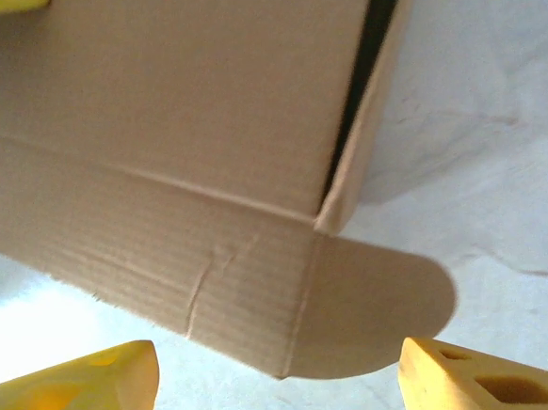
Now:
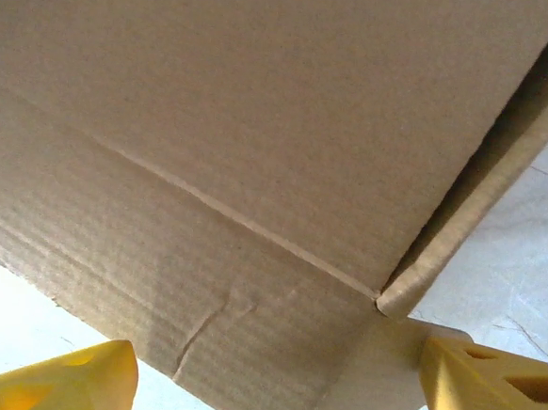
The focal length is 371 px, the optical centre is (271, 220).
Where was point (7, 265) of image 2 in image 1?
[59, 279]
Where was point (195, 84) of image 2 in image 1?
[161, 106]
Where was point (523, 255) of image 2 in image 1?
[467, 186]
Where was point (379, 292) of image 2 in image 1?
[314, 216]
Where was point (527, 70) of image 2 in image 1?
[367, 30]
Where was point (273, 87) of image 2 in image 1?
[210, 93]
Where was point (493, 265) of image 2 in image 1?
[447, 202]
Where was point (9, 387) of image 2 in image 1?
on the gripper
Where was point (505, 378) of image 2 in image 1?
on the gripper
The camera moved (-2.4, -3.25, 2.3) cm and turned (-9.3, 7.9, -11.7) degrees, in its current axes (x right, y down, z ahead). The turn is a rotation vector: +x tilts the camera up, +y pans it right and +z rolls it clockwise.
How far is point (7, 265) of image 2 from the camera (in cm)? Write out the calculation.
Match in image 1: (59, 279)
Lens distortion: small
With the camera's turn undone = (59, 279) rotated by (9.3, -7.9, 11.7) degrees = (-16, 168)
Disparity in y = 168 − 265 = -97 px
Pixels from centre = 168 − 220 = -52 px
Depth = (focal length × move down − pixels from centre × move ahead) / disparity = (371 × (-3.25) − (-52) × 2.3) / (-97) = (-1205.75 − (-119.6)) / (-97) = -1086.15 / (-97) = 11.2 cm
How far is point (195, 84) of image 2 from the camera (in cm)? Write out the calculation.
Match in image 1: (161, 106)
Lens distortion: small
With the camera's turn undone = (161, 106) rotated by (9.3, -7.9, 11.7) degrees = (128, 0)
Disparity in y = 0 − 84 = -84 px
Pixels from centre = 0 − 220 = -220 px
Depth = (focal length × move down − pixels from centre × move ahead) / disparity = (371 × (-3.25) − (-220) × 2.3) / (-84) = (-1205.75 − (-506)) / (-84) = -699.75 / (-84) = 8.3 cm
